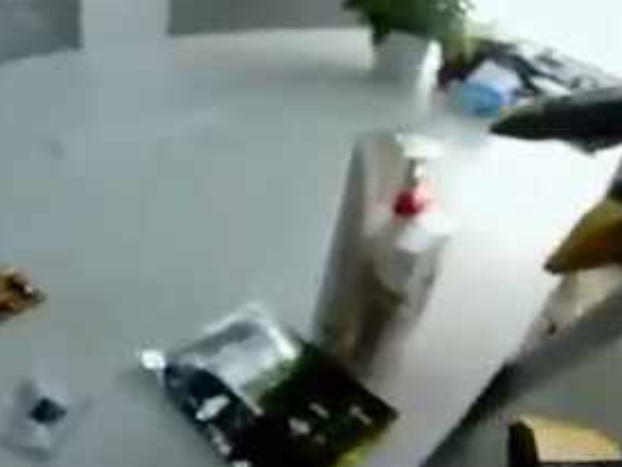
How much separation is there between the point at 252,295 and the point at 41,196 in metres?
0.282

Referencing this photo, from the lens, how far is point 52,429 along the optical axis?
260 millimetres

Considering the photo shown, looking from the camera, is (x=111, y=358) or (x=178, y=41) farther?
(x=178, y=41)

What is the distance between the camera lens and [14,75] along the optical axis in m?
0.846

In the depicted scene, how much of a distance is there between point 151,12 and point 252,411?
115.14 inches

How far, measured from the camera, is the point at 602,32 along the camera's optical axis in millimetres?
1812

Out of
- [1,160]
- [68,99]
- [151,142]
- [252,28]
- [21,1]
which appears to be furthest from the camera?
[252,28]

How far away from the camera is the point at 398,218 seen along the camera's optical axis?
12.82 inches

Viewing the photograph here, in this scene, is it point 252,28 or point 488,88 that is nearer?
point 488,88

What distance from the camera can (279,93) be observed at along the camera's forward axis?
35.98 inches

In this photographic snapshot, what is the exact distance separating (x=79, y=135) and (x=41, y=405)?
470 millimetres

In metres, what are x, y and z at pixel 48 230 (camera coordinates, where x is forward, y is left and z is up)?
(0.433, 0.265, 0.003)

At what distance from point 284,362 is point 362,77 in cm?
93.1

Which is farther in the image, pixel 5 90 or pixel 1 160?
pixel 5 90

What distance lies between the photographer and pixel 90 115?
2.277ft

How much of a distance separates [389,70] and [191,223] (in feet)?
2.621

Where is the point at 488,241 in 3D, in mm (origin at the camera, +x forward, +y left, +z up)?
(560, -219, -10)

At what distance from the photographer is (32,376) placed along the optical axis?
291 millimetres

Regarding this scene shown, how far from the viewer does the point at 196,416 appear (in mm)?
297

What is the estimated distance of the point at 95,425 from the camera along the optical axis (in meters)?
0.274

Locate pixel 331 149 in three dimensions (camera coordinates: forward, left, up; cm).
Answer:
(71.1, -3.2, 12.5)

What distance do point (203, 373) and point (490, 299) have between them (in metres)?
0.295

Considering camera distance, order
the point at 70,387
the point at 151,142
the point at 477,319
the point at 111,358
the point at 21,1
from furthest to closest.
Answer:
the point at 21,1
the point at 151,142
the point at 477,319
the point at 111,358
the point at 70,387
